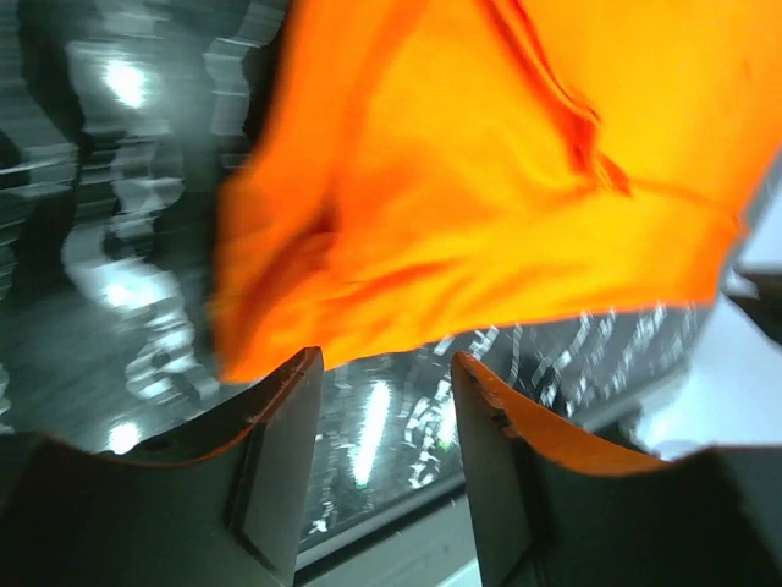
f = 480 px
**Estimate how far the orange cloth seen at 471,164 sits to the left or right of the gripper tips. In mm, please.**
Right by 36 millimeters.

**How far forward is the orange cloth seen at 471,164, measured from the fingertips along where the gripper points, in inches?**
3.9 inches.

